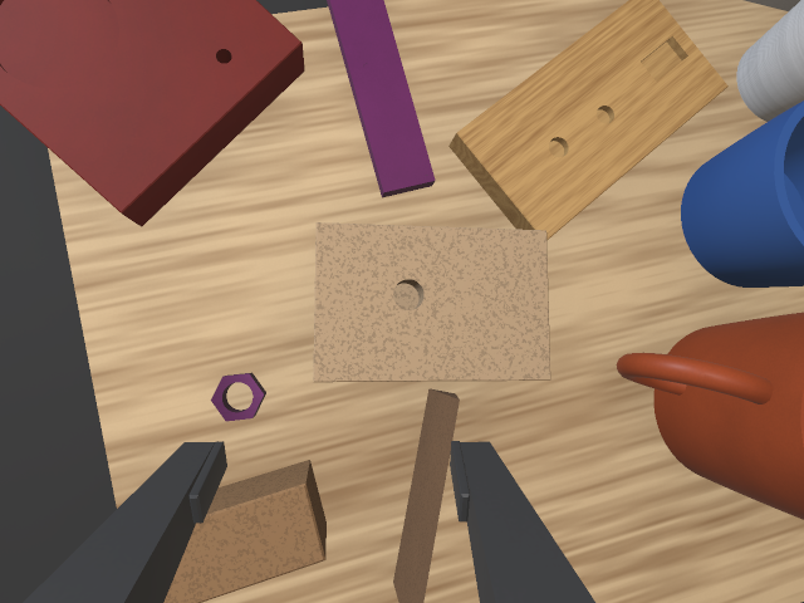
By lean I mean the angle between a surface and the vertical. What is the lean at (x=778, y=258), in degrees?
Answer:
3
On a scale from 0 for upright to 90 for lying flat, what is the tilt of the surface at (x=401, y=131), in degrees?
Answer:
90
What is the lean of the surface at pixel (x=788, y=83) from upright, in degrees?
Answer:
7
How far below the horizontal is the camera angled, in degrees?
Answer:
80
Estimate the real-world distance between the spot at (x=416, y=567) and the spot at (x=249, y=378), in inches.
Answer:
4
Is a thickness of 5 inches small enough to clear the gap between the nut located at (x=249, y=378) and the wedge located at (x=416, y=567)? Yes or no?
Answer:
No
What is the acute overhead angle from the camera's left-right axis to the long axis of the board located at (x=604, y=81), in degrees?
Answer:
40
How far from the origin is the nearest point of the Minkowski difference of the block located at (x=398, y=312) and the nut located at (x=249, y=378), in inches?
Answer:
1
